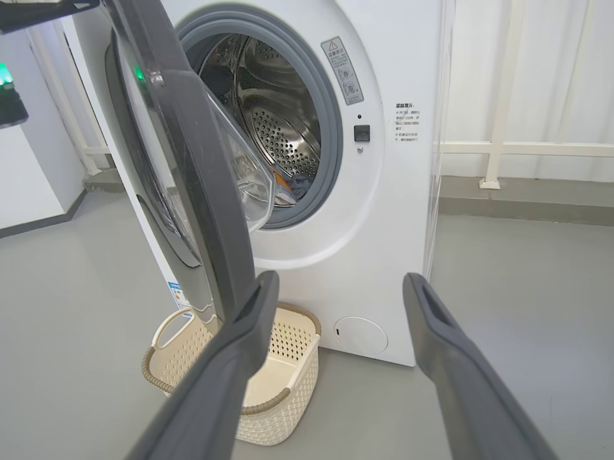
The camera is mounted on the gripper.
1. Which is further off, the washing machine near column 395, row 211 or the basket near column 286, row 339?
the basket
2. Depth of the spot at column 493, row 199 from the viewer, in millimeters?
approximately 999mm
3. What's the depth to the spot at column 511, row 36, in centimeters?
approximately 82.5cm
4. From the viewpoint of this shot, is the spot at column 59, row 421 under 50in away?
yes
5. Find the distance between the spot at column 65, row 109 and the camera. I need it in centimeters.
approximately 148.7cm
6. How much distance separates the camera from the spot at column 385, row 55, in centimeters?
approximately 33.7cm
